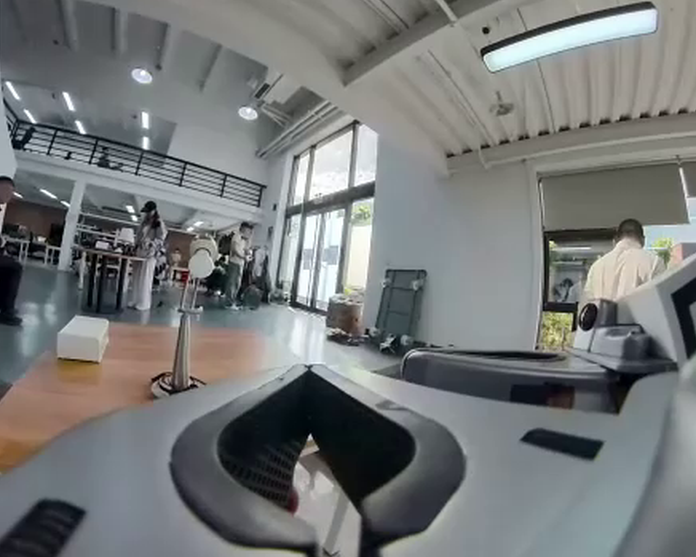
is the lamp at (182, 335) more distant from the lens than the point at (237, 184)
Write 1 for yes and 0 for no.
0
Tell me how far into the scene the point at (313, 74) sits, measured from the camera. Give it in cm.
151.5 cm
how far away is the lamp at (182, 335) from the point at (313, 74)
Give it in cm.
204.7 cm
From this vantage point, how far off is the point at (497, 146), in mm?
2601 mm
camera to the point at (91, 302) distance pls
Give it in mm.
2112 mm
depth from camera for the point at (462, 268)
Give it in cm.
302.0 cm
